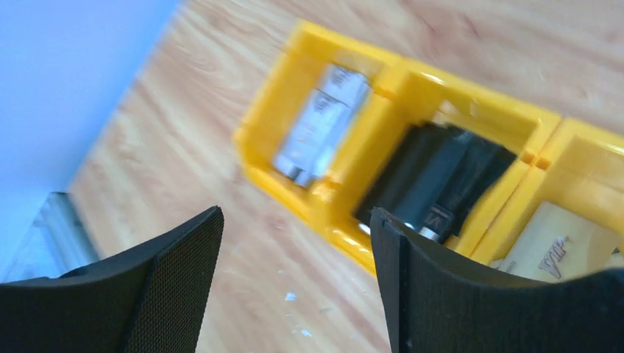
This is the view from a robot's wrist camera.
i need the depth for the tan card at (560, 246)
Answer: The depth is 0.246m.
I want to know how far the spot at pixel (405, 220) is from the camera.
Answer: It's 0.293m away.
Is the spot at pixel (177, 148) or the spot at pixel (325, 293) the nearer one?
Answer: The closer one is the spot at pixel (325, 293).
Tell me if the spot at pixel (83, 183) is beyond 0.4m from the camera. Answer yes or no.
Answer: Yes
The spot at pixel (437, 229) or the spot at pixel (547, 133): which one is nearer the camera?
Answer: Should be the spot at pixel (547, 133).
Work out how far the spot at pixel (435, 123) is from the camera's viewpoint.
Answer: 0.306m from the camera.
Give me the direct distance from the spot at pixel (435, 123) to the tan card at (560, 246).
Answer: That's roughly 0.143m.
